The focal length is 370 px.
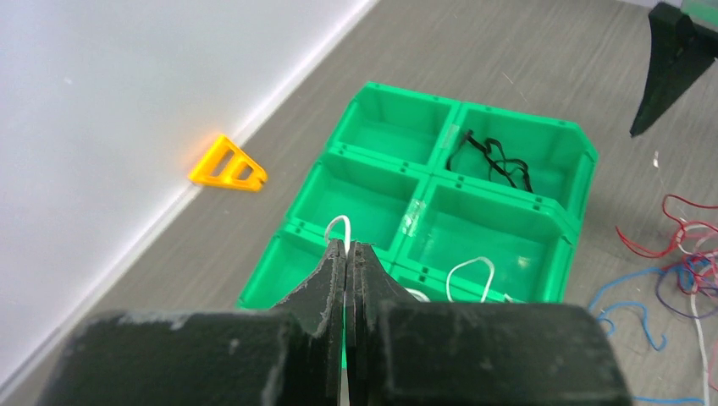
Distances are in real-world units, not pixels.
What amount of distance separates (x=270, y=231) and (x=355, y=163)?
0.560 ft

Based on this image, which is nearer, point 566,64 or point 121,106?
point 121,106

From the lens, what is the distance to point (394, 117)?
56.9 cm

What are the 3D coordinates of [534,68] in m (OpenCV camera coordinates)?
(0.286, -0.220, 0.591)

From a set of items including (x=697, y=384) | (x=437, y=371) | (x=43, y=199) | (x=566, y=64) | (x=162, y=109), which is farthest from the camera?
(x=566, y=64)

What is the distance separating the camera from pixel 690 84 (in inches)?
12.06

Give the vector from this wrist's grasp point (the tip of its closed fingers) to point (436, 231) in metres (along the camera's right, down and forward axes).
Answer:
(0.108, 0.019, 0.346)

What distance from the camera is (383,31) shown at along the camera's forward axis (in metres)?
0.70

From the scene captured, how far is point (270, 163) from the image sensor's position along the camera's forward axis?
23.90 inches

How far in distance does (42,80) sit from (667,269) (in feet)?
2.46

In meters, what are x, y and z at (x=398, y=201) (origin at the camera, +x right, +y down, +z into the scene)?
(0.056, -0.003, 0.526)

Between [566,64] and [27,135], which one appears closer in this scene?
[27,135]

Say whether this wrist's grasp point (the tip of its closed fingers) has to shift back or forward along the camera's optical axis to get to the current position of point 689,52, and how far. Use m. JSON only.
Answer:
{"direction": "forward", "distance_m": 0.127}

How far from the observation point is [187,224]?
58.3 cm

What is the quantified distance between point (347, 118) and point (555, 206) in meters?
0.31

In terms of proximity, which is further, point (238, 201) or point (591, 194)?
point (238, 201)

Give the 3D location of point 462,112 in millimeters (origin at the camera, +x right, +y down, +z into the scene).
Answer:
(137, -122, 483)

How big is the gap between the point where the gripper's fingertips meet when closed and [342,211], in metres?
0.39

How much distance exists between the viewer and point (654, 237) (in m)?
0.44

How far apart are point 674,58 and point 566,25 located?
0.41m

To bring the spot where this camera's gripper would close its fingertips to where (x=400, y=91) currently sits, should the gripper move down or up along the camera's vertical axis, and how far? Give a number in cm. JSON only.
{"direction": "up", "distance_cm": 17.8}

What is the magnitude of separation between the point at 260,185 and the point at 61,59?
0.928ft

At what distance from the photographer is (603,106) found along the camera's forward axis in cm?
53.7

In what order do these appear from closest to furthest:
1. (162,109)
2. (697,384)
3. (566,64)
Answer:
(697,384), (162,109), (566,64)

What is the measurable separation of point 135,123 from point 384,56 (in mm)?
423

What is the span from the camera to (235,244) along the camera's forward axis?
55.0 cm

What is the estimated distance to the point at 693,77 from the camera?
301 millimetres
